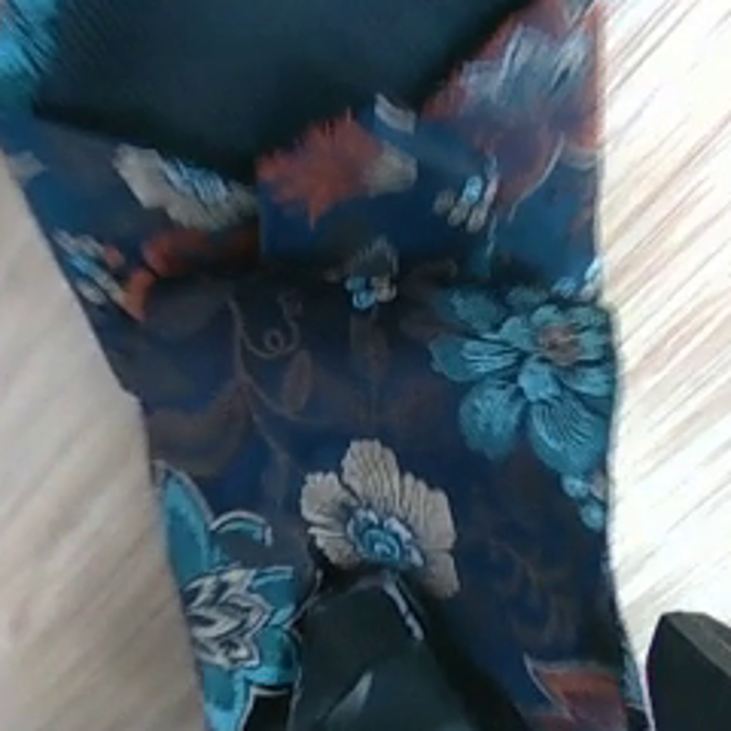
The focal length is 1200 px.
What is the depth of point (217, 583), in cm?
15.4
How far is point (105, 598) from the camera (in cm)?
21.8
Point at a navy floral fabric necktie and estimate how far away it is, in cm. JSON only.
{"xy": [293, 38], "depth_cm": 15.2}
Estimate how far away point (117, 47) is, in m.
0.150
